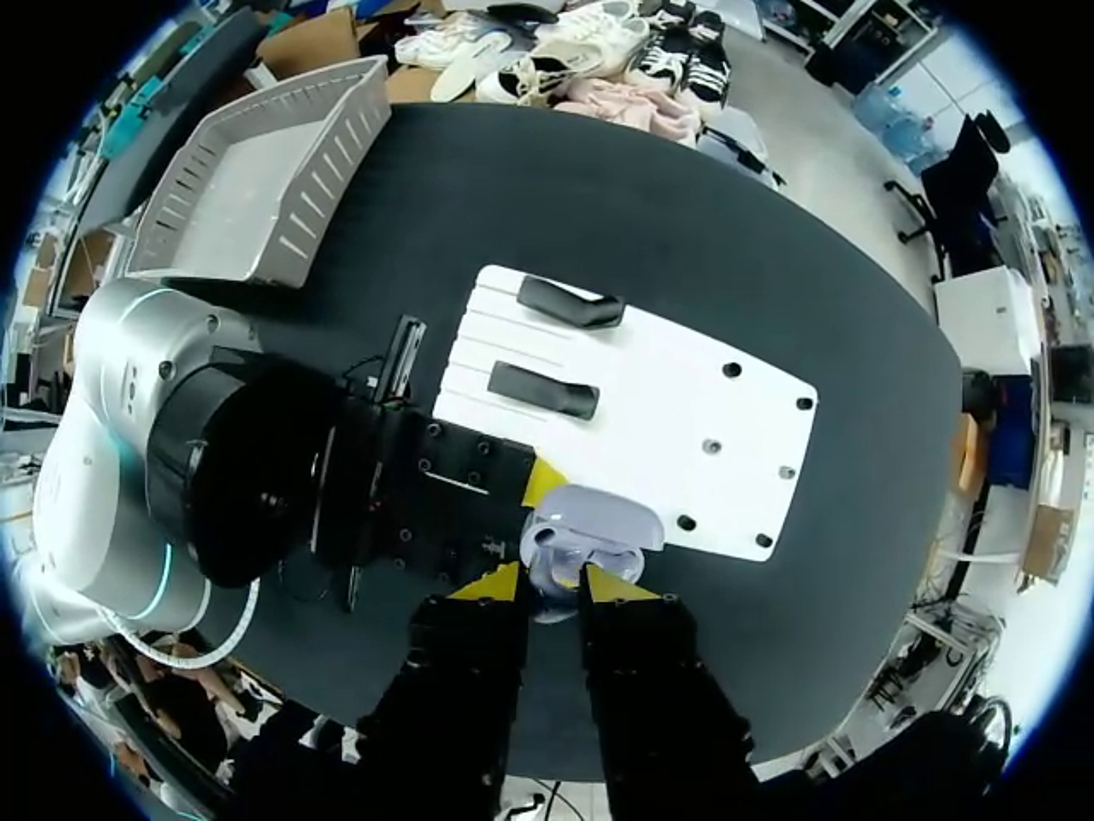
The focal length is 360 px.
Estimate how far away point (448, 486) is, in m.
0.13
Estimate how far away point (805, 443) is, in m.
0.26
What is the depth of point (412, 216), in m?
0.25
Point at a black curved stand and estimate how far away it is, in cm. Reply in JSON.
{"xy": [542, 392], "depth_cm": 22.4}
